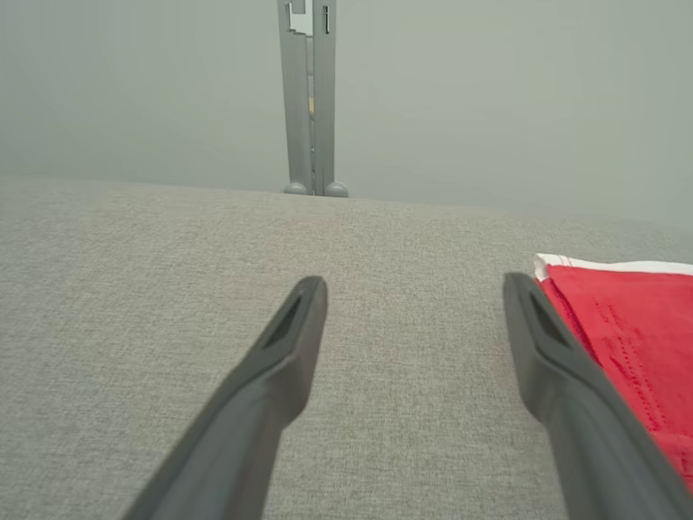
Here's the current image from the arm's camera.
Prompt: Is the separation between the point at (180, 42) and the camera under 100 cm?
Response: Yes

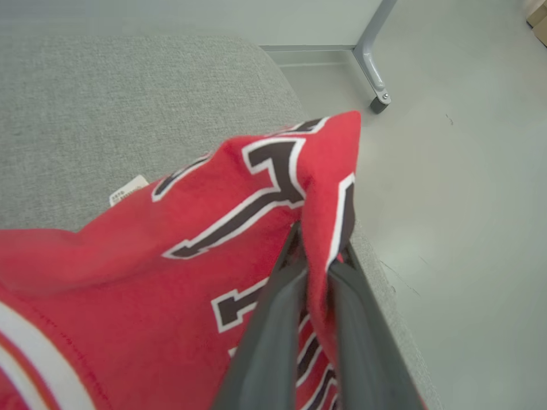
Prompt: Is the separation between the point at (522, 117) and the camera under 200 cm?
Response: Yes

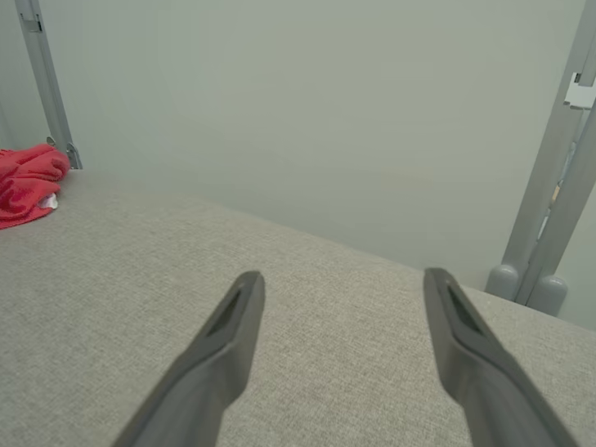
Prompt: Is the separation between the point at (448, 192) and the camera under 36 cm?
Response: No

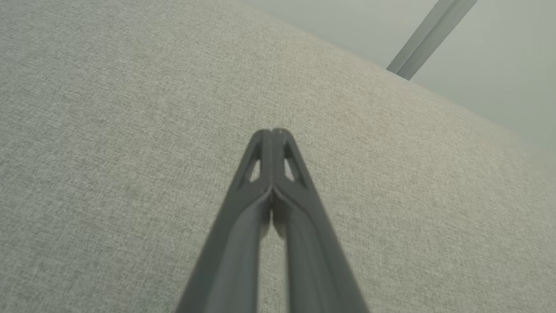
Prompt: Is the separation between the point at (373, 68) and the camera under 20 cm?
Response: No

